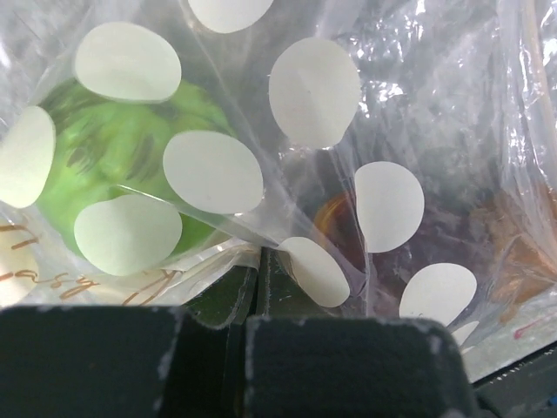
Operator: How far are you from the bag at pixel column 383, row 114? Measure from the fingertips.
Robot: Estimated at 8 centimetres.
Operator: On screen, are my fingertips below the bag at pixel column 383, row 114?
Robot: Yes.
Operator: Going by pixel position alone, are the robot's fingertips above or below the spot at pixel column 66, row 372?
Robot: In the picture, the robot's fingertips are above the spot at pixel column 66, row 372.
